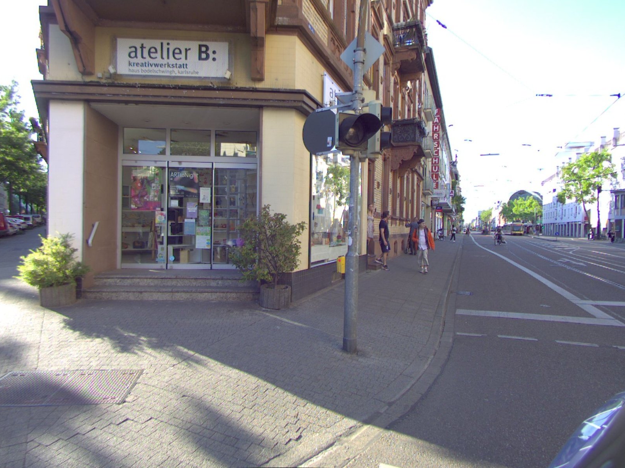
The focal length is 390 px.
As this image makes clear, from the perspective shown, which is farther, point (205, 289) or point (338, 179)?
point (338, 179)

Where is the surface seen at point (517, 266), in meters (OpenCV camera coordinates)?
(8.00, 1.23, 15.84)

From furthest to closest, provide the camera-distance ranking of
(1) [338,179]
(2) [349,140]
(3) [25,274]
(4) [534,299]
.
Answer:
(1) [338,179]
(4) [534,299]
(3) [25,274]
(2) [349,140]

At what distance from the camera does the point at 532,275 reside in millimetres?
13070

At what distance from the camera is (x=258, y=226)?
19.3 ft

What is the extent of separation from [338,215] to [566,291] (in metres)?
5.82

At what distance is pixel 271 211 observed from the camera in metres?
6.58

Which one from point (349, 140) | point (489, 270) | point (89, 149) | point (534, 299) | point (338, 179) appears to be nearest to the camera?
point (349, 140)

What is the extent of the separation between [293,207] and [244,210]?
170cm

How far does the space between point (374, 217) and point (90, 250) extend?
27.6ft

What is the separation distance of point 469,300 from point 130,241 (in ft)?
30.0

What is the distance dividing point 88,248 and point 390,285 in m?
6.30

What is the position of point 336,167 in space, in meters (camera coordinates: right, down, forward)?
(0.64, -1.75, 10.70)

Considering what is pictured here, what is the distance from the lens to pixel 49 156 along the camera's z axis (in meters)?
6.05

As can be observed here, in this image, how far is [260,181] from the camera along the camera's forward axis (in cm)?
649

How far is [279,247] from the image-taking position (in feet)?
20.1

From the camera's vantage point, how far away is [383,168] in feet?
48.0

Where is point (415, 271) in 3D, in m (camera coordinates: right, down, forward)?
(3.14, 1.11, 12.22)

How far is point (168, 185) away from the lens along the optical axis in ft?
25.0

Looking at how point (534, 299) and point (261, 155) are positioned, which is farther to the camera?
point (534, 299)

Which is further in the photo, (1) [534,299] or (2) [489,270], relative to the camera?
(2) [489,270]

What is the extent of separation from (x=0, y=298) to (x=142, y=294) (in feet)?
7.92

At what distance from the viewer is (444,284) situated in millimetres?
10177
